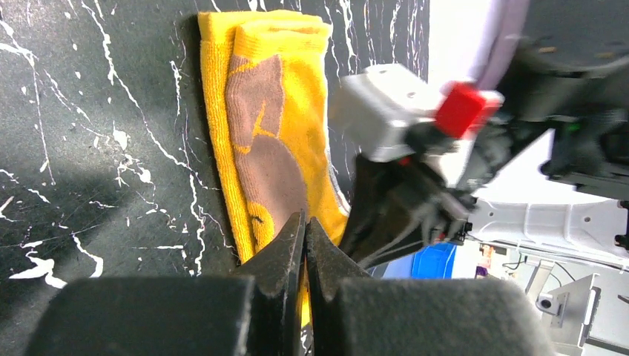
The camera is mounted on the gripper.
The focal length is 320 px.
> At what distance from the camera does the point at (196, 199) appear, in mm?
Looks like 191 millimeters.
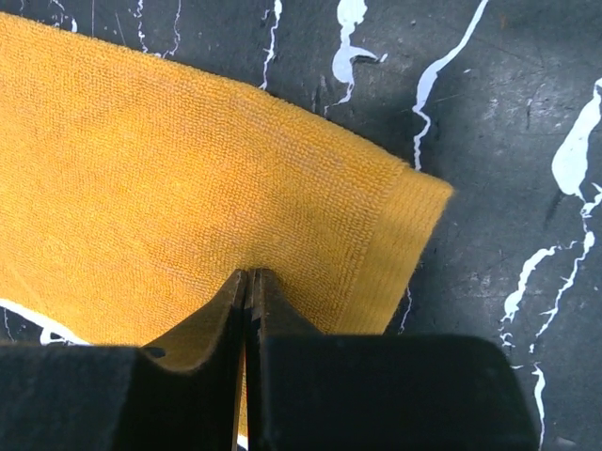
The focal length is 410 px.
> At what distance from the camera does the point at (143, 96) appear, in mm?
Looks like 141 millimeters.
